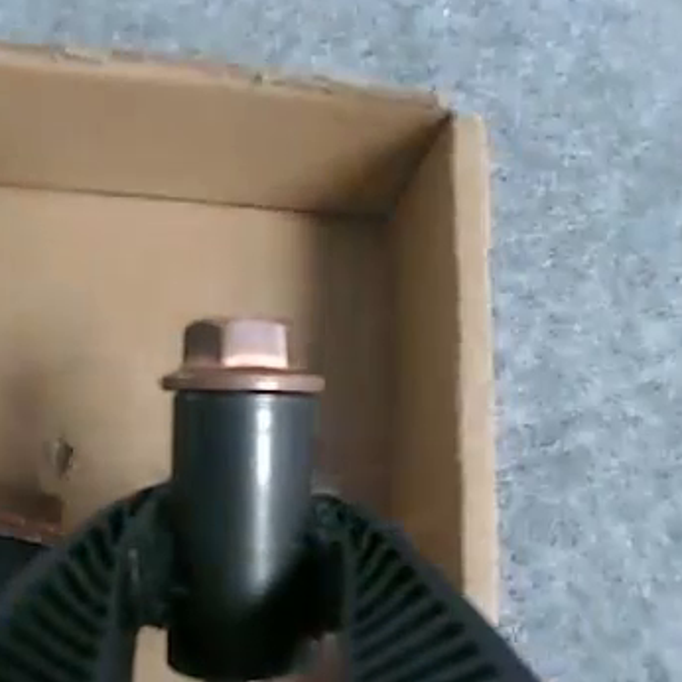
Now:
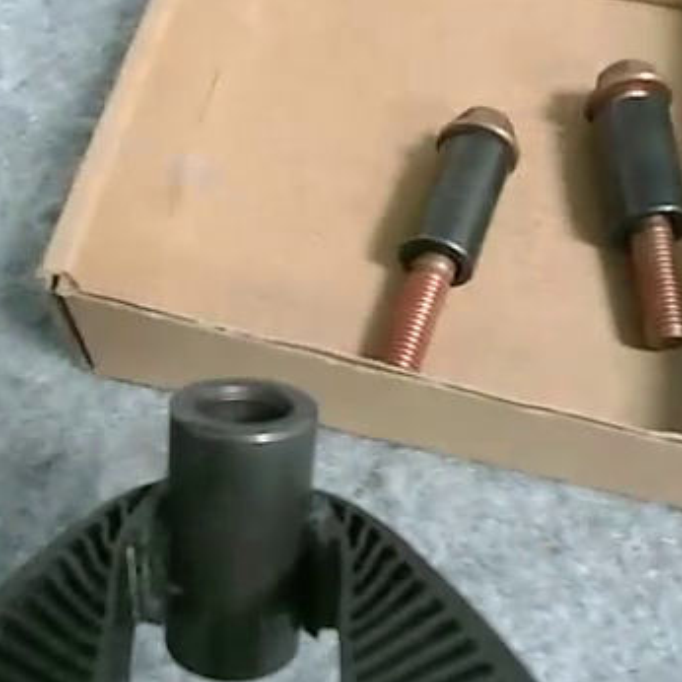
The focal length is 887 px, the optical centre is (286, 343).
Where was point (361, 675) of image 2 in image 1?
on the gripper
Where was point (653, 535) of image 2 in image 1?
out of view
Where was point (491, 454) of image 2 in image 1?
out of view
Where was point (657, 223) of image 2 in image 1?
hidden
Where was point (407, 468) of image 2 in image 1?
out of view
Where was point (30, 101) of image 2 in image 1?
out of view
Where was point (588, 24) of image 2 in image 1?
[192, 253]
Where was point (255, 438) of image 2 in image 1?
moved
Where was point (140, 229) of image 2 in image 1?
out of view
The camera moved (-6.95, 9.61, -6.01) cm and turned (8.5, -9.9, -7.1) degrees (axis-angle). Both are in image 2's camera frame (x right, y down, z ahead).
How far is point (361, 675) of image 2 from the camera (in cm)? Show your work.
Match in image 1: it moves with the camera, so can't triangulate
Estimated depth ≈ 9.1 cm
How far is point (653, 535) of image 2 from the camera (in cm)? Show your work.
Match in image 1: out of view, so can't triangulate
Estimated depth ≈ 17.9 cm
